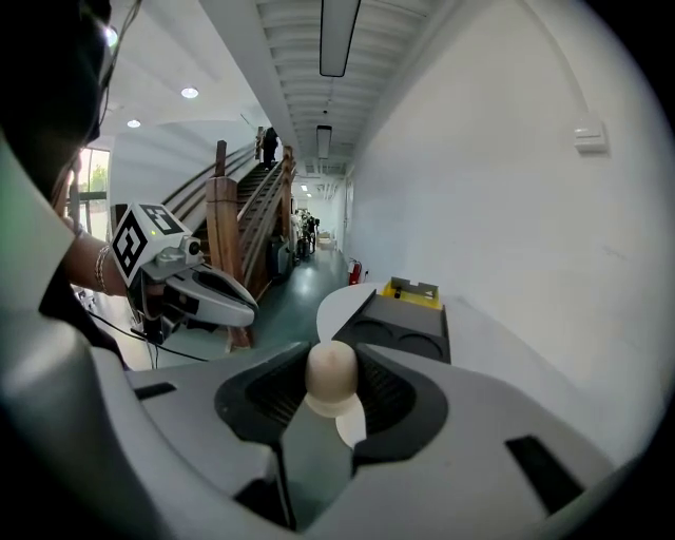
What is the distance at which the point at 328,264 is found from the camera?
3.657 metres

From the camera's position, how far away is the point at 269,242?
7.489 feet

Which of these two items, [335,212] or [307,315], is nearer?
[307,315]

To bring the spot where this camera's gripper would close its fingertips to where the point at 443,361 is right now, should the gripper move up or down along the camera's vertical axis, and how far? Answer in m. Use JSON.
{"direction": "down", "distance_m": 0.102}

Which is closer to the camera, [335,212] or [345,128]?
[345,128]

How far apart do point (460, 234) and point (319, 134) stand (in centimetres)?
231.7

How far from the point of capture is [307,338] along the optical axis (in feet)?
4.647

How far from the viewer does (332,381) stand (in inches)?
3.36

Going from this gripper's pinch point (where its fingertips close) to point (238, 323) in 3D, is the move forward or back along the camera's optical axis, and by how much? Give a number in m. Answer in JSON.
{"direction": "forward", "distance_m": 0.048}

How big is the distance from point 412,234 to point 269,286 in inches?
80.88

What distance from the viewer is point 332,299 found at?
576 millimetres

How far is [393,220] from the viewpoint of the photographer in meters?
1.256

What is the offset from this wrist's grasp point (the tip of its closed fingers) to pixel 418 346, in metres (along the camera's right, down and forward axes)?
(0.155, 0.090, 0.140)

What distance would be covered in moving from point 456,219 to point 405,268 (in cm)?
52.6

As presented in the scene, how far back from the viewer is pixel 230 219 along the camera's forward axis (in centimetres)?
89.5

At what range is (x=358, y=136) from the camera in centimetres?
242.3

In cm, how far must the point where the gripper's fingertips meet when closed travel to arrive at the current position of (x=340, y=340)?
17.5

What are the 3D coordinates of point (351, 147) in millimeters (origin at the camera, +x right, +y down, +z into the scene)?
(357, -2485, 2871)

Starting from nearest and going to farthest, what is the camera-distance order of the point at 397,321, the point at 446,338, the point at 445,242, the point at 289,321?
the point at 446,338
the point at 397,321
the point at 445,242
the point at 289,321

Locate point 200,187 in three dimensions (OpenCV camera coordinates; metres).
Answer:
(-2.189, -1.289, 1.990)

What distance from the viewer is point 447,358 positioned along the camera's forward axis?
211 mm

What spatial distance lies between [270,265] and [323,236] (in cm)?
219.7

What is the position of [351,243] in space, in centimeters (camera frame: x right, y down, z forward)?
(32.7, -43.7, 302.3)

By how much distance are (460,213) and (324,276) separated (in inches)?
99.30

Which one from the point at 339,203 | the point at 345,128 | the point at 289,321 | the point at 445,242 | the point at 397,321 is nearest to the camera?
the point at 397,321

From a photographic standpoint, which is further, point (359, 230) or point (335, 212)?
point (335, 212)

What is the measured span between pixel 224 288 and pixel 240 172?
4.276 metres
